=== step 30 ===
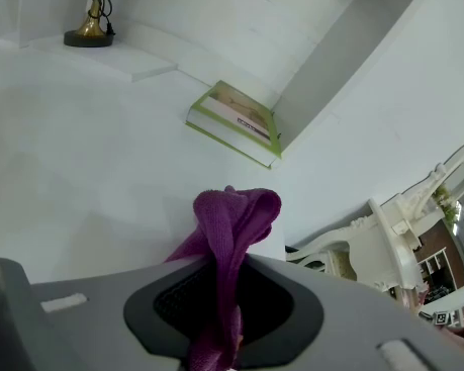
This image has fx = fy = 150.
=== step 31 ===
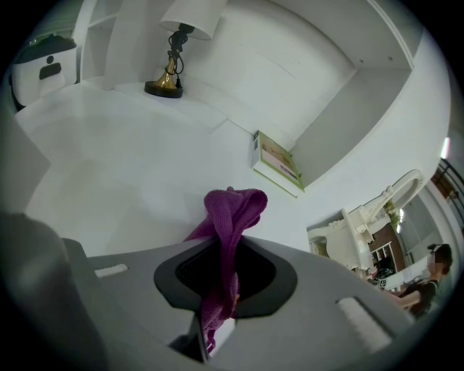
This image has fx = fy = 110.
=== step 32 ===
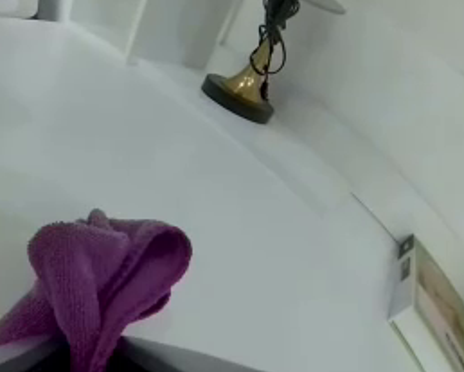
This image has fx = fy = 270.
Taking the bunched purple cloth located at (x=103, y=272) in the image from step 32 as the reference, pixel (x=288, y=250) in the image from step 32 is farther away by 17.4 centimeters.
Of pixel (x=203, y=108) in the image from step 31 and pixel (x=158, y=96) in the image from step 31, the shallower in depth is pixel (x=158, y=96) in the image from step 31.
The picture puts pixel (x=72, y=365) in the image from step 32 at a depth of 7.2 centimeters.
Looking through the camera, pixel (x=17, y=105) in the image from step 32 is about 20.7 centimeters away.
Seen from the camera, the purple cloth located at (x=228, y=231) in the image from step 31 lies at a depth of 9.5 centimeters.
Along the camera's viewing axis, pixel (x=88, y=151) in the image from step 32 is 21.2 centimeters out.
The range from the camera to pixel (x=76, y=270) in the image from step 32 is 8.2 centimeters.
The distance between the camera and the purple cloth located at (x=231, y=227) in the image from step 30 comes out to 10.1 centimeters.
